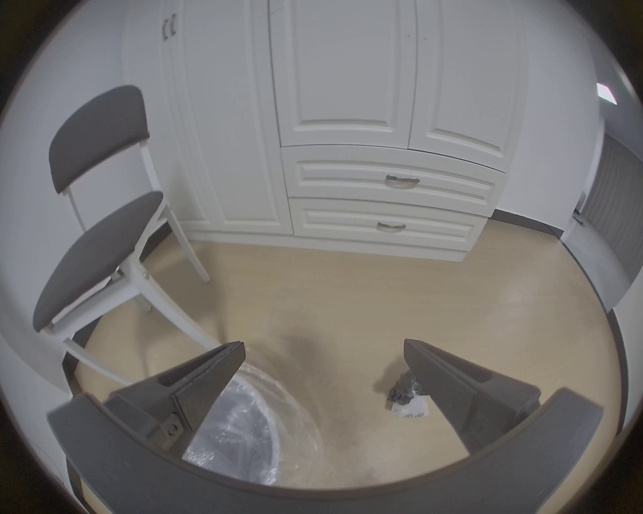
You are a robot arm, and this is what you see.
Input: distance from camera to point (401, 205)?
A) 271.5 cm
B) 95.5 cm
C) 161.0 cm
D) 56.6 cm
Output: D)
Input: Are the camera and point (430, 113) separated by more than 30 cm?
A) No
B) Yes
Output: B)
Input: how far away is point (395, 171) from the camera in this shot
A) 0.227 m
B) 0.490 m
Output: B)
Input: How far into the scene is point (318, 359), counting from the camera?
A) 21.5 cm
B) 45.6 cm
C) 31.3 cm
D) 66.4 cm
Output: B)
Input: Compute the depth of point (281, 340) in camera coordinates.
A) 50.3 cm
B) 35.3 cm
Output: A)
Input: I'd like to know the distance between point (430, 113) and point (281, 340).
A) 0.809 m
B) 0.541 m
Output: A)
